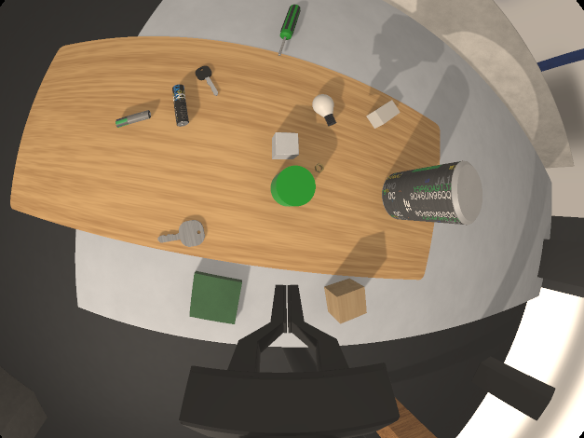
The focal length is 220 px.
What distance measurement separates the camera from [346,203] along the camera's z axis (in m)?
0.272

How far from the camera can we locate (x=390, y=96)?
11.34 inches

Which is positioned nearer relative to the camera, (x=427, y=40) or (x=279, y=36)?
(x=279, y=36)

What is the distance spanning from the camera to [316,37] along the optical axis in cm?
25.3

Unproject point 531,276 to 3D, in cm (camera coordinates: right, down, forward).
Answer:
(102.9, 24.2, 54.3)

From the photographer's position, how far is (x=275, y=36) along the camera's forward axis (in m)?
0.238

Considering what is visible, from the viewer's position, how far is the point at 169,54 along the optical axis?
20.3 centimetres

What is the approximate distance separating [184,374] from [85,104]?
1168 mm

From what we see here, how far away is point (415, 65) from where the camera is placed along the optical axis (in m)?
0.304

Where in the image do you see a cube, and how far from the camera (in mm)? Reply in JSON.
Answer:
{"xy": [285, 145], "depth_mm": 225}

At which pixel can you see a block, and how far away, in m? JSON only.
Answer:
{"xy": [346, 300], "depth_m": 0.238}

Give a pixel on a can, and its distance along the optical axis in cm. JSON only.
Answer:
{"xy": [435, 194], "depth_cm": 19.3}

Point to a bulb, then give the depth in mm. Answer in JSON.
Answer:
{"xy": [324, 108], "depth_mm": 237}

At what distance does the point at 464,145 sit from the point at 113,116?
0.583 m

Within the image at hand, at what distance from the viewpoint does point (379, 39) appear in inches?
11.11

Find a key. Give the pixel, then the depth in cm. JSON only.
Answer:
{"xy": [186, 234], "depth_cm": 22.2}

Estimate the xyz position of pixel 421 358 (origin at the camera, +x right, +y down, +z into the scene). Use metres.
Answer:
(0.972, 1.039, 1.259)

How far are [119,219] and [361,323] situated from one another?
13.56 inches

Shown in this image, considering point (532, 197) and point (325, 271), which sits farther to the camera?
point (532, 197)

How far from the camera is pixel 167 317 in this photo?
221 millimetres

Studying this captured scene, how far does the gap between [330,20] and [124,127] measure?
33.9cm

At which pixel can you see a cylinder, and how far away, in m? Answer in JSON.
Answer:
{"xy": [293, 186], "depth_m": 0.221}

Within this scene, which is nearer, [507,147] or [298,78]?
[298,78]
